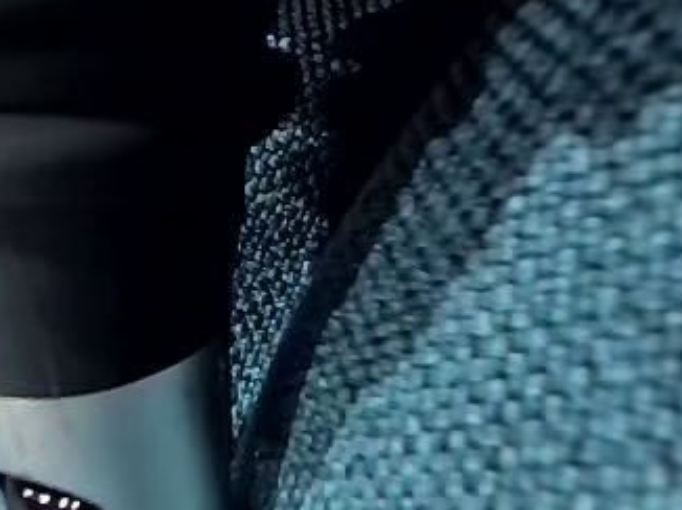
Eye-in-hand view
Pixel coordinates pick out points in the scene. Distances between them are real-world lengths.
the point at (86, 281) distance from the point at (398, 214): 35mm
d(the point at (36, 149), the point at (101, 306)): 18mm
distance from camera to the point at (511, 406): 62mm
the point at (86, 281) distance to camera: 64mm
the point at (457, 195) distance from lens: 68mm
